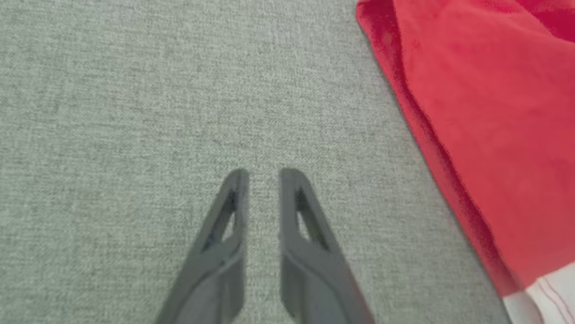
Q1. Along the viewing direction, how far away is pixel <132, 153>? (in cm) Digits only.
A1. 15.0

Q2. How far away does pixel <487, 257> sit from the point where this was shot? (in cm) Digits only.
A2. 16.8

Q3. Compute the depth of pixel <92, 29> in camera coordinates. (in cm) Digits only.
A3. 17.0

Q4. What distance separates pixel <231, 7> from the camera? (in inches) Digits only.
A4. 7.7

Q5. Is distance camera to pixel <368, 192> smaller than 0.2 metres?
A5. Yes.

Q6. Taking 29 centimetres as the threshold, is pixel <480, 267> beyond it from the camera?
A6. No.

